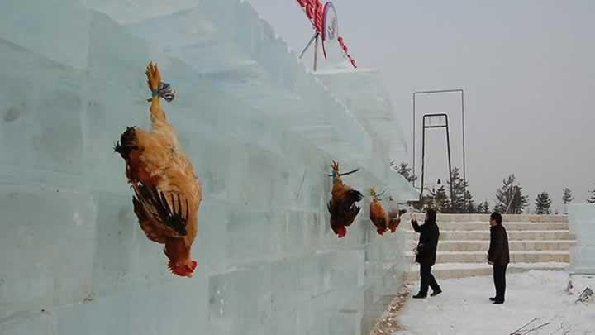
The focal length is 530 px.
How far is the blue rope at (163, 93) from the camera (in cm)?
180.8
